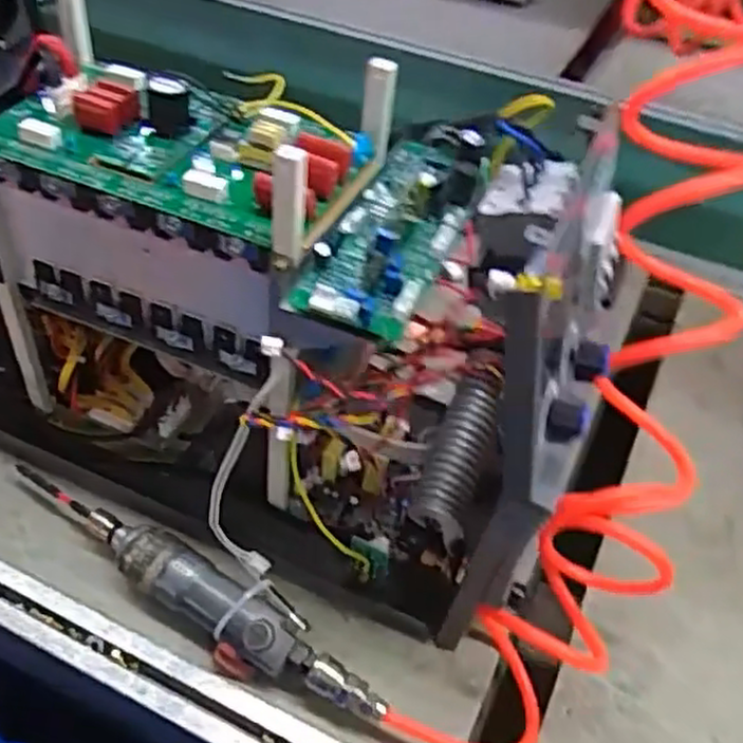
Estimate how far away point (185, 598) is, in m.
0.511
